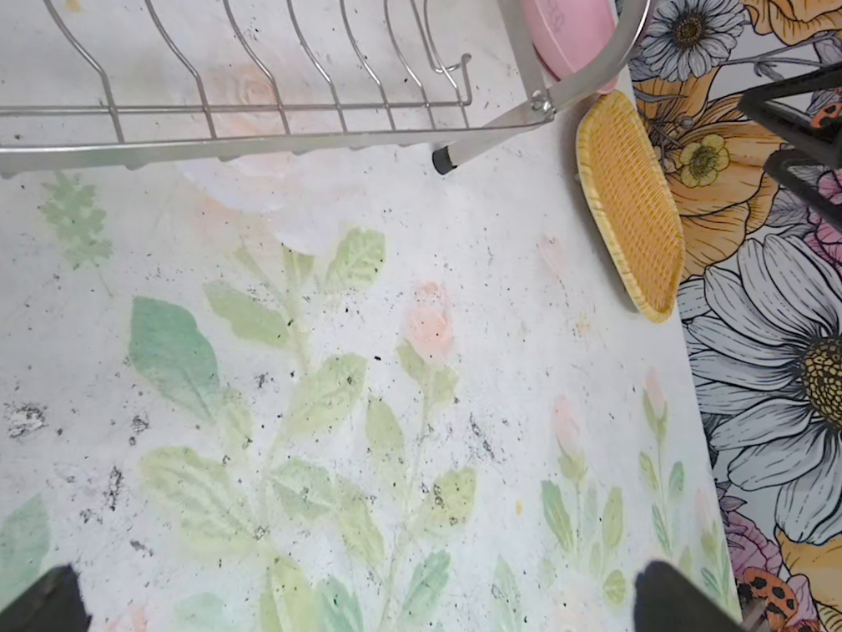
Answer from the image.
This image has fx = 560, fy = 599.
How does the arm need to move the fingertips, in the gripper frame, to reach the rack at pixel (x=279, y=21)?
left 40 mm, up 68 mm, forward 263 mm
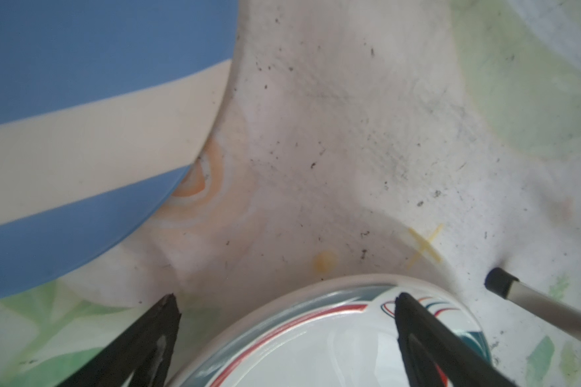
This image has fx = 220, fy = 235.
How does the arm need to move the fingertips, in the gripper frame, to reach the plate at pixel (x=104, y=68)?
left 62 mm, up 85 mm, forward 24 mm
